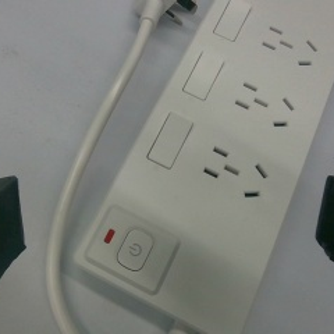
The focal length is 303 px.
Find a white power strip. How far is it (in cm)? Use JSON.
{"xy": [235, 146], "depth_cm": 15.9}
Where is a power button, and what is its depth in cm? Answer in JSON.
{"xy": [135, 252], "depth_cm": 14.0}
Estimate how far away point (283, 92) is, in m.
0.169
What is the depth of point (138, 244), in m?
0.141
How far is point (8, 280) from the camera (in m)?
0.159
